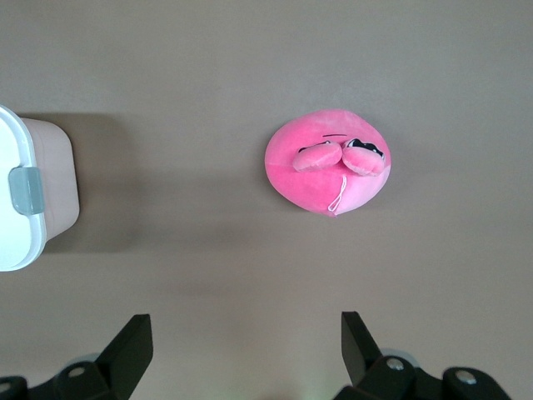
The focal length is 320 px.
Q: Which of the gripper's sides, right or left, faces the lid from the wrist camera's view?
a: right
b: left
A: b
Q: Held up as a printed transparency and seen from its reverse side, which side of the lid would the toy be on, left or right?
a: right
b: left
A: b
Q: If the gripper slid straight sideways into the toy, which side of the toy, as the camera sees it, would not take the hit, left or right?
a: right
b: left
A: a
